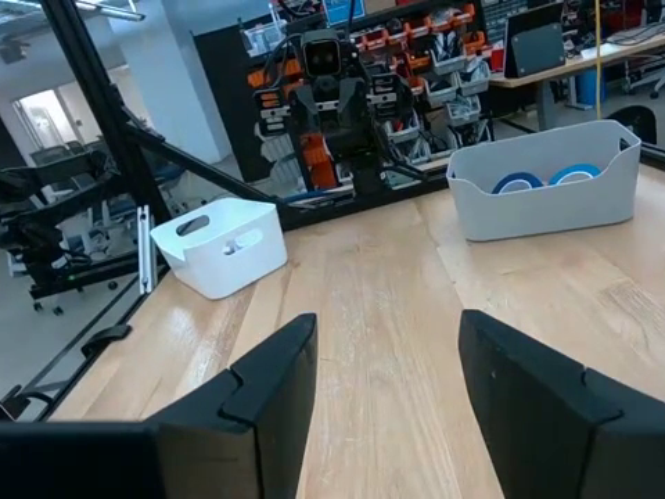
### What's the distance between the gripper's fingertips and the white bin @ (586,203) (meters)?
0.432m

